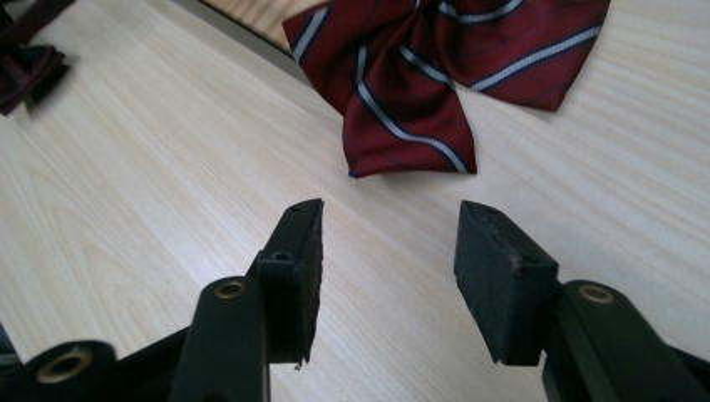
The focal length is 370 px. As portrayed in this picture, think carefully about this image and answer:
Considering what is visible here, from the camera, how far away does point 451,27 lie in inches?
6.91

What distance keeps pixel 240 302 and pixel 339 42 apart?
11.7cm

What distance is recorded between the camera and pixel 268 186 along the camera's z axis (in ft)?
0.654

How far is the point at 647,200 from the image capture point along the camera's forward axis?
0.496 ft

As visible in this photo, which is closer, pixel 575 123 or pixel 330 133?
pixel 575 123

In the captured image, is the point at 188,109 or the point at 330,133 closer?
the point at 330,133

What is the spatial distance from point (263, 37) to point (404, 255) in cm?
15.5

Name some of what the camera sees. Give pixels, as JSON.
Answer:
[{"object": "striped bow tie", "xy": [419, 82]}]

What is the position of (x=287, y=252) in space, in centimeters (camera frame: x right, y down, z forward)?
(-1.4, 1.0, 7.3)

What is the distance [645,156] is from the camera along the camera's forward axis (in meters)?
0.155

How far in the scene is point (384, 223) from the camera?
17.8 cm

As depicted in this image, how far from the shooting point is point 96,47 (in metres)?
0.268

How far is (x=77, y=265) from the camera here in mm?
219

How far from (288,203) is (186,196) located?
66 millimetres

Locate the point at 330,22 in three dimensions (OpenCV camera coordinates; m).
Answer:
(-0.009, -0.068, 0.139)

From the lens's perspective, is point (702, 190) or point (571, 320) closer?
point (571, 320)

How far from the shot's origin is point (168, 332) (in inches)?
7.55

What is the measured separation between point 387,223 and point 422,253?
2.2cm
